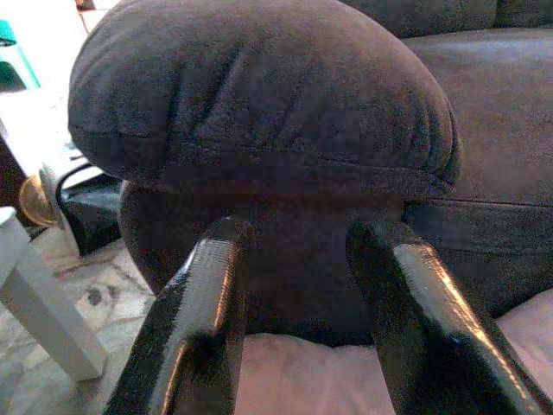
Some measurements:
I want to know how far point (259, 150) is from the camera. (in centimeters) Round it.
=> 19 cm
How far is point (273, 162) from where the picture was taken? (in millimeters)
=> 193 mm
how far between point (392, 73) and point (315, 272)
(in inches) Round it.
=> 7 in
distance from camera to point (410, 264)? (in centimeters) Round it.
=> 7 cm
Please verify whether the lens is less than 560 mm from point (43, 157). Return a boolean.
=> false
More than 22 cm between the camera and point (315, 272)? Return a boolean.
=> true
